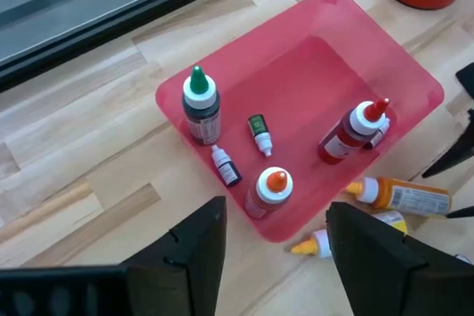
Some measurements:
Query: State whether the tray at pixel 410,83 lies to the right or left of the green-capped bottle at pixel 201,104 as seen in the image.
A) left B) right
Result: B
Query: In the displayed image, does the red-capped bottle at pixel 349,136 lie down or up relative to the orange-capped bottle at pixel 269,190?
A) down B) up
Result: B
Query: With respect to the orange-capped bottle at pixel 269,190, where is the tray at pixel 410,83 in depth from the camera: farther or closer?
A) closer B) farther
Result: B
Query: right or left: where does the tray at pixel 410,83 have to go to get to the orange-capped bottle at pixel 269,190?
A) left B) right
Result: A
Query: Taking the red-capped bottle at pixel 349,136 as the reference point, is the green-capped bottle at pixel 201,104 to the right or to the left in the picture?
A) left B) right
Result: A
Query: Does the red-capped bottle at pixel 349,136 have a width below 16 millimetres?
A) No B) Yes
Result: A
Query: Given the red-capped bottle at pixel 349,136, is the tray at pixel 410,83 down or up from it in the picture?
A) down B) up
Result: B
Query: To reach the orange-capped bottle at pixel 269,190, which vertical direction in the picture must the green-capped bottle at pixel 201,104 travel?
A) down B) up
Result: A
